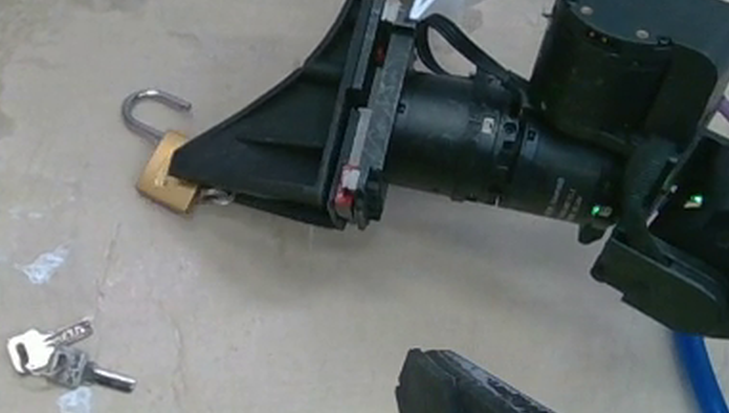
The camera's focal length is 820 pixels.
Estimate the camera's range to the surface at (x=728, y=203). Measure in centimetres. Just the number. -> 35.4
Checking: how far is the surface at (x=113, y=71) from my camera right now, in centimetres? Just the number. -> 44.4
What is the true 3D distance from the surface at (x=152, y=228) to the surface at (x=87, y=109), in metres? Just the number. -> 0.077
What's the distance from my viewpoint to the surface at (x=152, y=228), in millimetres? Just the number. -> 414
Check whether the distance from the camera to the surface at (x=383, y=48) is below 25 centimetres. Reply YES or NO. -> NO.
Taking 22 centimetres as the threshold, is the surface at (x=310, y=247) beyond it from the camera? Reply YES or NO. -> YES.
